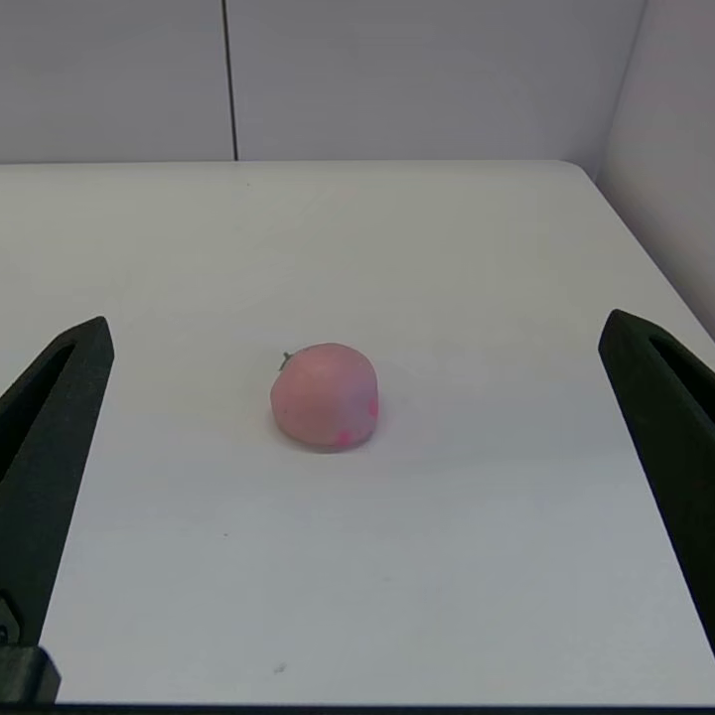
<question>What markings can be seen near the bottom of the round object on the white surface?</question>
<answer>It has a couple of brighter pink spots.</answer>
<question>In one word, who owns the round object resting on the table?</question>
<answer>Unknown</answer>
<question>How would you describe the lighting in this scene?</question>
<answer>Soft and fairly even</answer>
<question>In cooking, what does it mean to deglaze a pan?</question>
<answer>It means adding liquid to a hot pan to loosen and dissolve the browned bits stuck to the bottom.</answer>
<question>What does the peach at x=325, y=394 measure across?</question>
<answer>2.4 in</answer>
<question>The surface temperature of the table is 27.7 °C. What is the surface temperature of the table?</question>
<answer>The table's surface temperature is 27.7 °C.</answer>
